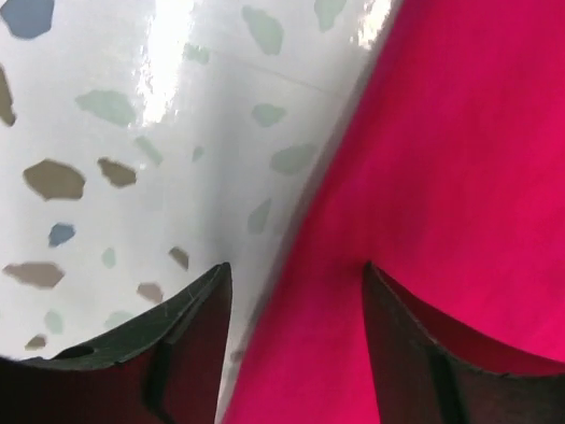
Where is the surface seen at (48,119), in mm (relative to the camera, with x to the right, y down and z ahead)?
(-71, -28, 131)

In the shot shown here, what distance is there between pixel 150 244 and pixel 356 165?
0.252 ft

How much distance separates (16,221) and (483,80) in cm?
15.7

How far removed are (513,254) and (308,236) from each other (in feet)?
0.244

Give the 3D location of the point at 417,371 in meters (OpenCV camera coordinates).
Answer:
(0.026, 0.031, 0.080)

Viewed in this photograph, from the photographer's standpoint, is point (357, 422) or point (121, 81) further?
point (357, 422)

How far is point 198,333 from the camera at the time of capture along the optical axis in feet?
0.333

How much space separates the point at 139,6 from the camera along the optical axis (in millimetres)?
116

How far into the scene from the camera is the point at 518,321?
0.532 feet

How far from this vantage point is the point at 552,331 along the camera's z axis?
6.49 inches

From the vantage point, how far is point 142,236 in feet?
0.490

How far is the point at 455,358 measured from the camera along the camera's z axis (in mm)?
66

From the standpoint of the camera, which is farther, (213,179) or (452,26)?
(213,179)

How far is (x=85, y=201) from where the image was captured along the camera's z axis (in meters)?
0.143

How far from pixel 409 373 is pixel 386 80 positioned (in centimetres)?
8.1

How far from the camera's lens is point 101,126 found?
0.431 ft

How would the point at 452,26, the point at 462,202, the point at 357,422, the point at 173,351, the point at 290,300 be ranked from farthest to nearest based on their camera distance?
the point at 357,422 > the point at 290,300 > the point at 462,202 > the point at 452,26 > the point at 173,351

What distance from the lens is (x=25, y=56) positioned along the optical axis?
122mm

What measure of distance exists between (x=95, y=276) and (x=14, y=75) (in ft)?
0.233

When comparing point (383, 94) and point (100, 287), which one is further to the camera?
point (100, 287)

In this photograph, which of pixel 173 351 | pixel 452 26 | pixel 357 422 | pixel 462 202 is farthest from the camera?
pixel 357 422

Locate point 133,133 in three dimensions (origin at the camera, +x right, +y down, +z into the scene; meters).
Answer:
(-0.046, -0.024, 0.132)
